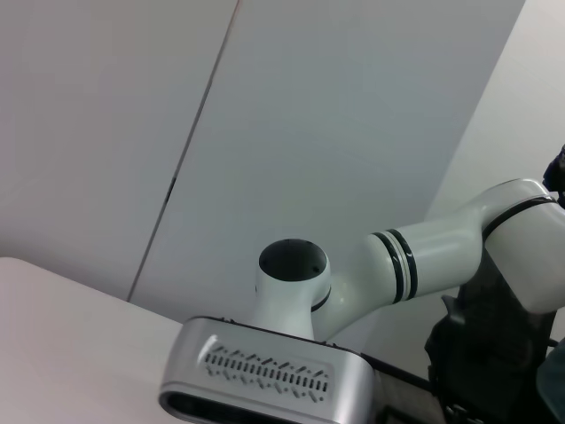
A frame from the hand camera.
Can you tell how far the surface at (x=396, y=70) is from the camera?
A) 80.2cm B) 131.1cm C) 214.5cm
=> A
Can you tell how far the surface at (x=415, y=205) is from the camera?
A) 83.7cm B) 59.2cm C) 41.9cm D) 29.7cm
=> A
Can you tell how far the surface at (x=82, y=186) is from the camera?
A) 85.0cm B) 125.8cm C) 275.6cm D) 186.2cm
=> A
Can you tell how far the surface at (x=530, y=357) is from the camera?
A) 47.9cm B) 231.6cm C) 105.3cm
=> B
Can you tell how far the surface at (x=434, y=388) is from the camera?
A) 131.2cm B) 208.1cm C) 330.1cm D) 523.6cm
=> B
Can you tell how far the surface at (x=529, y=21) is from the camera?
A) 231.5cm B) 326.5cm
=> A
